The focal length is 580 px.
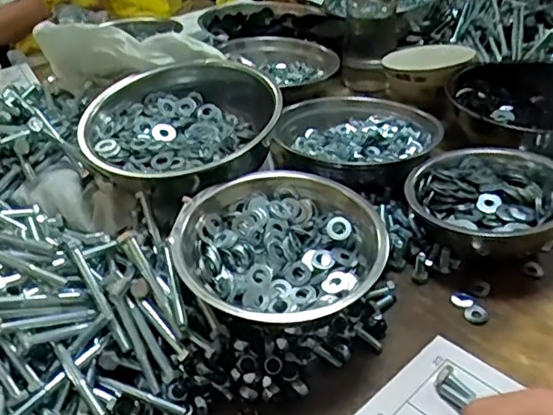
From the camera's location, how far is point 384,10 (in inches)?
37.10

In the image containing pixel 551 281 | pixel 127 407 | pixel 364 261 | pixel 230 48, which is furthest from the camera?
pixel 230 48

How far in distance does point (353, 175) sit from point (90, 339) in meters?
0.36

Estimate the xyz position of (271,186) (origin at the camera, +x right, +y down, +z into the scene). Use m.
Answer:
(-0.005, -0.021, 0.591)

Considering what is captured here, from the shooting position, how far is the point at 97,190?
25.95 inches

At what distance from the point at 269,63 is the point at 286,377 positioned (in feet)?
2.08

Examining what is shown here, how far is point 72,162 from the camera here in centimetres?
68.4

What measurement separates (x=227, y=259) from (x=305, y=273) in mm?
73

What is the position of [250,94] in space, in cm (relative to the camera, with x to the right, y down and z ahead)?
(-3.1, -13.6, 69.7)

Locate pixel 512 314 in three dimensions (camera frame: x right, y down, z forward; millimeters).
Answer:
(232, 105, 566)

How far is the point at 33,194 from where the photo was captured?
0.66m

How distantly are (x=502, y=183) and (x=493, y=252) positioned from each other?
97 mm

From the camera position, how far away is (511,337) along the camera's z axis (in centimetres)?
53.9

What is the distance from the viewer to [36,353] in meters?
0.49

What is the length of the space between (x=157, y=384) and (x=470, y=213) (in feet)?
1.25

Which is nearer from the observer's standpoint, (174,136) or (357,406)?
(357,406)

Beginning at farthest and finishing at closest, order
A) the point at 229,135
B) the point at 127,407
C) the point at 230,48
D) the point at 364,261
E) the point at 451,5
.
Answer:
the point at 451,5 > the point at 230,48 > the point at 229,135 > the point at 364,261 > the point at 127,407

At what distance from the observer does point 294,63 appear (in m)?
1.01

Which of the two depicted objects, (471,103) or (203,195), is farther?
(471,103)

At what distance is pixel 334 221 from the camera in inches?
22.16

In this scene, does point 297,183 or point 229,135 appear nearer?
point 297,183

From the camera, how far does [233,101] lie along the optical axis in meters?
0.72

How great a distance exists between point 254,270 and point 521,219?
30.4cm
